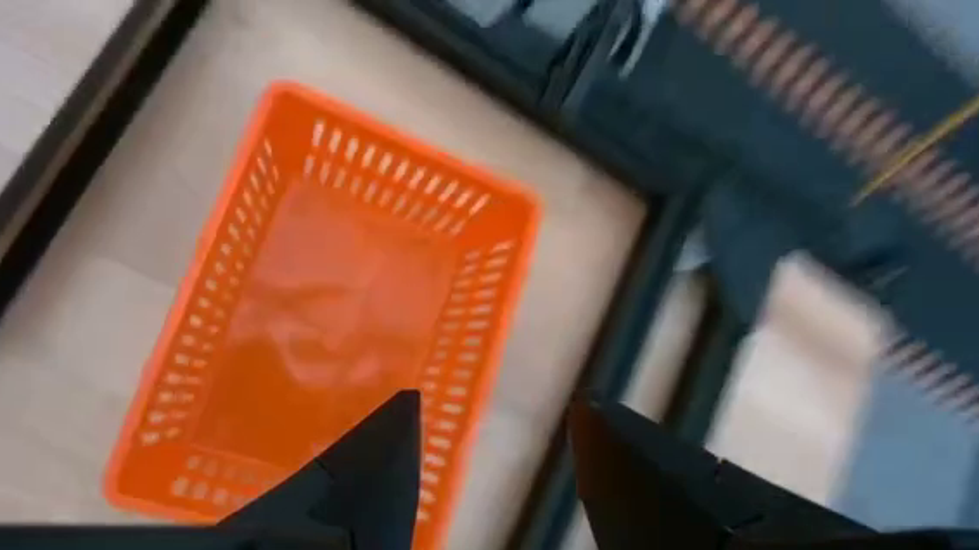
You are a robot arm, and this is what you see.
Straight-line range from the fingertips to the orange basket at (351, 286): 14.8 centimetres.
